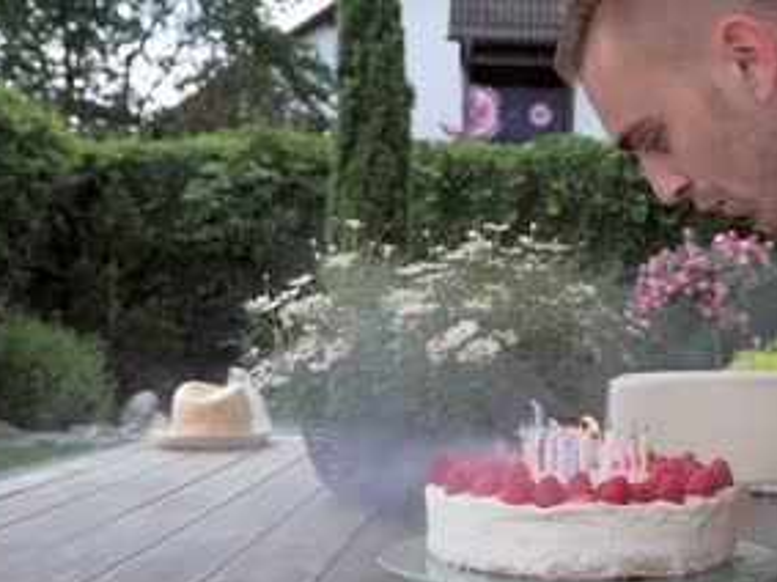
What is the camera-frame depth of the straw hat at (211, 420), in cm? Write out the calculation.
Edges: (152, 434), (270, 434)
Actual size across the view ≈ 25.5 cm
Apparent size = 270 - 152 = 118 px
Focal length ≈ 1400 px
Distance from the camera = focal length × actual size / apparent size = 1400 × 25.5 / 118 = 302.5 cm
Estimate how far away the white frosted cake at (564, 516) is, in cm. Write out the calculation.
Edges: (425, 516), (738, 516)
Actual size across the view ≈ 27.1 cm
Apparent size = 738 - 425 = 313 px
Distance from the camera = focal length × actual size / apparent size = 1400 × 27.1 / 313 = 121.2 cm
